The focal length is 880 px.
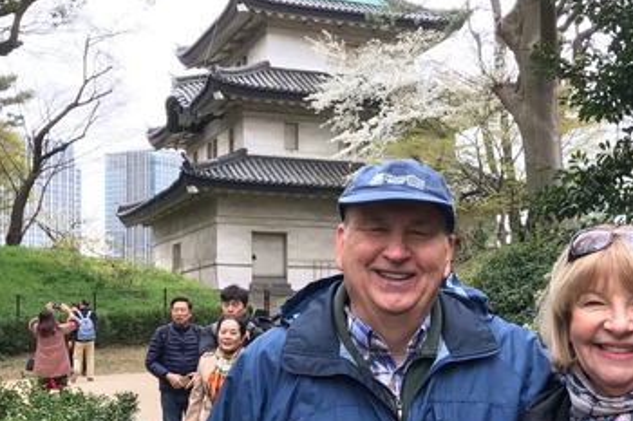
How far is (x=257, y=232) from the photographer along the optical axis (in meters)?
30.5

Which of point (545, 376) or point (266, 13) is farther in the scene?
point (266, 13)

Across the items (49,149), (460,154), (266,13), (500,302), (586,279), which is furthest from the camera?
(49,149)

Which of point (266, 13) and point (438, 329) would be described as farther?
point (266, 13)

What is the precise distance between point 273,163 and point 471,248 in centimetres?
1107

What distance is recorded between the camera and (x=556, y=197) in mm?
5042

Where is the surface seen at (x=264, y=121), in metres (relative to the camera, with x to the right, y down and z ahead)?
(-1.71, -3.05, 31.29)

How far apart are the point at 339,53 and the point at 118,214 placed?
46.7ft

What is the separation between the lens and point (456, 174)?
20373 millimetres

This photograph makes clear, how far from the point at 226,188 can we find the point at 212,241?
207 cm

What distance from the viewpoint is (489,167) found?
2041cm

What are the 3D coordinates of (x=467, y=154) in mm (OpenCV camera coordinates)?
(3595, -1329, 20652)

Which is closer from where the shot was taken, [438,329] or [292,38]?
[438,329]

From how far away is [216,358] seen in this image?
23.8ft

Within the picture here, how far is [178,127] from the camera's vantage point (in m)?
36.4

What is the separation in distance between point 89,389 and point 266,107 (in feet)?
51.8

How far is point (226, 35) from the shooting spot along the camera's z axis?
1340 inches

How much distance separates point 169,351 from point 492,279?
409 centimetres

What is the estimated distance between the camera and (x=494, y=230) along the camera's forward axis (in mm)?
22620

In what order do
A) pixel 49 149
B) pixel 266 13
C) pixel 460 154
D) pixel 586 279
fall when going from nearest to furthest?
pixel 586 279, pixel 460 154, pixel 266 13, pixel 49 149

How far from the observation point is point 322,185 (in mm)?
30045

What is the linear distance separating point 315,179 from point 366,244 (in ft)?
92.9

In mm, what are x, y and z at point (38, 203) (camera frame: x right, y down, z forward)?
(-13204, -255, 44481)
